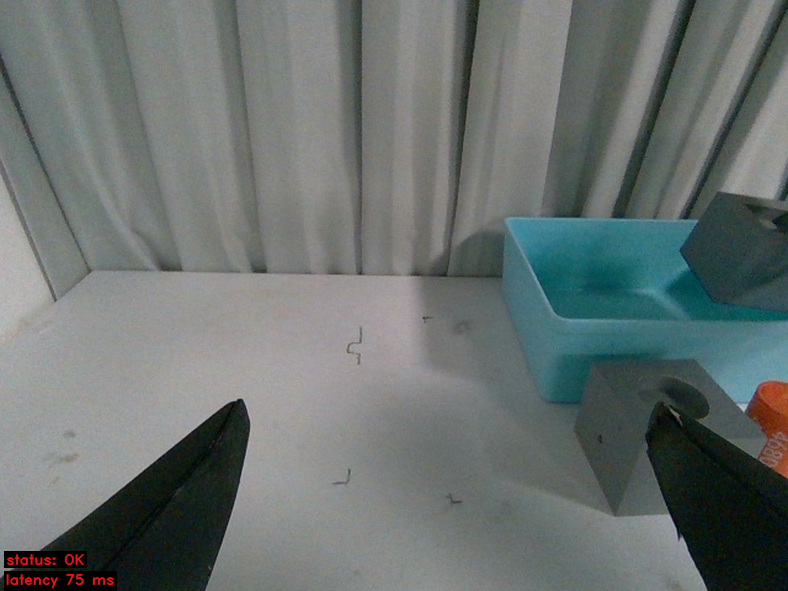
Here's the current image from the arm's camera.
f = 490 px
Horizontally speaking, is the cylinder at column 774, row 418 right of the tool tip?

yes

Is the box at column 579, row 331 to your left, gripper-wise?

no

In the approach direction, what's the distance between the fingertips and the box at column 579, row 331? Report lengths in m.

~0.278 meters

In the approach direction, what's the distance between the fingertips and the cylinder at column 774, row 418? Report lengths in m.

~0.191 meters

